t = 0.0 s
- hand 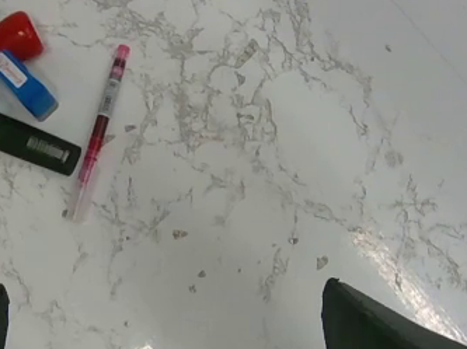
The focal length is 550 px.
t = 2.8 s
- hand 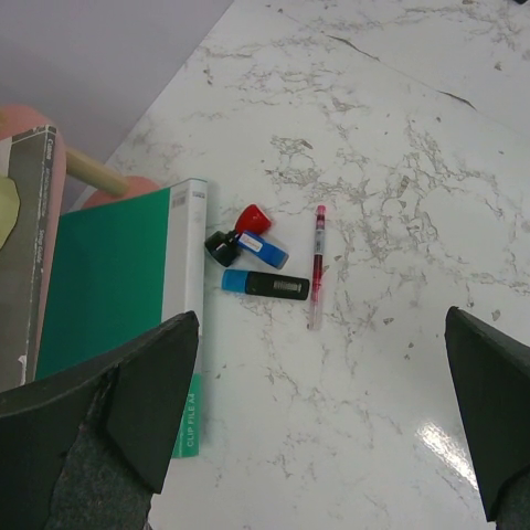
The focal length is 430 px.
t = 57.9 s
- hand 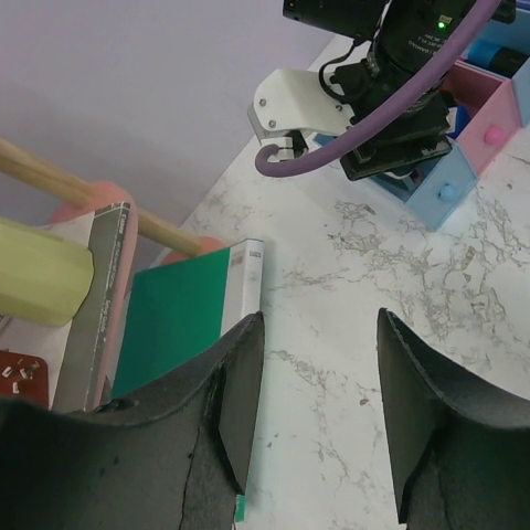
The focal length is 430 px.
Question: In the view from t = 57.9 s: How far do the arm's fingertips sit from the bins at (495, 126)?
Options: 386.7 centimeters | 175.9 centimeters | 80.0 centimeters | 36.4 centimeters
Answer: 36.4 centimeters

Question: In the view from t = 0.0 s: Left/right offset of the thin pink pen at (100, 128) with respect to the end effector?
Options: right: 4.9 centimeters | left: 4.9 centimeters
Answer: left: 4.9 centimeters

